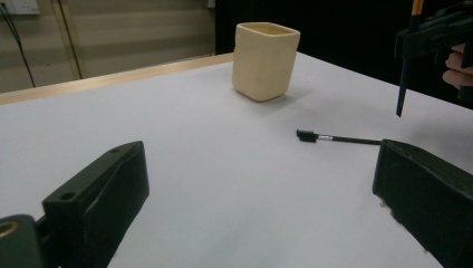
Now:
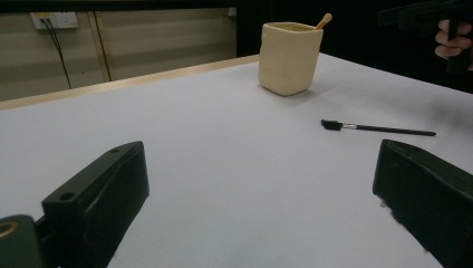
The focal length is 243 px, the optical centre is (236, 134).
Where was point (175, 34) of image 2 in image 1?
[151, 25]
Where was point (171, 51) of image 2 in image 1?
[146, 44]
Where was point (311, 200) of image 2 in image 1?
[282, 230]
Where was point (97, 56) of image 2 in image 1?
[64, 46]
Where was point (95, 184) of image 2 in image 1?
on the gripper
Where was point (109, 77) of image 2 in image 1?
[79, 70]
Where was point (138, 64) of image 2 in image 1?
[111, 56]
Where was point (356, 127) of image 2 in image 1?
[331, 138]
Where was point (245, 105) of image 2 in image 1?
[217, 113]
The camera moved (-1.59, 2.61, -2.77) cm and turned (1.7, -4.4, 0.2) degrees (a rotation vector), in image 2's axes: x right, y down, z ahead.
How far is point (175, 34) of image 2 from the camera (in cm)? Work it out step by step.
Same point in image 1: (151, 25)
Lens distortion: small
With the camera's turn undone = (151, 25) rotated by (-1.7, 4.4, -0.2) degrees = (172, 36)
Parallax in x = 172 - 175 = -3 px, too small to triangulate
Depth ≈ 157.1 cm
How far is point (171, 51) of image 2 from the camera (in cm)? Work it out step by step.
Same point in image 1: (146, 44)
Lens distortion: small
With the camera's turn undone = (146, 44) rotated by (-1.7, 4.4, -0.2) degrees = (167, 54)
Parallax in x = 167 - 171 = -4 px, too small to triangulate
Depth ≈ 160.5 cm
